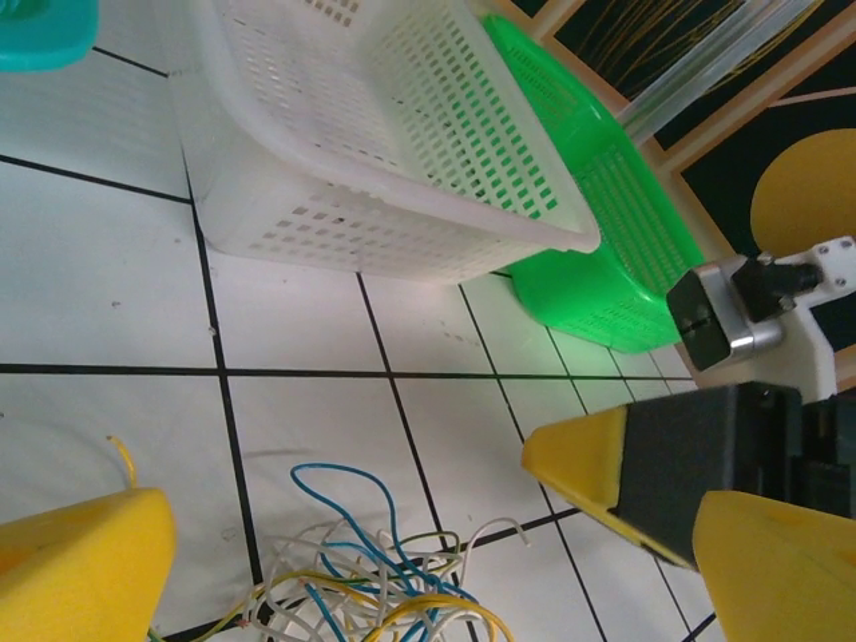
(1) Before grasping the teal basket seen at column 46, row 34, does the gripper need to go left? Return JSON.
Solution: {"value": true}
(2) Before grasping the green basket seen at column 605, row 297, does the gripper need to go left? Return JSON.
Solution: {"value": false}
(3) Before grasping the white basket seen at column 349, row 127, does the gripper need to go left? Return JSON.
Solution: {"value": true}
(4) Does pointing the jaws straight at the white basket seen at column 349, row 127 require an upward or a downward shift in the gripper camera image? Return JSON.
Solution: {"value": "up"}
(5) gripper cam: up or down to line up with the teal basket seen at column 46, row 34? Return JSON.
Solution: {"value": "up"}
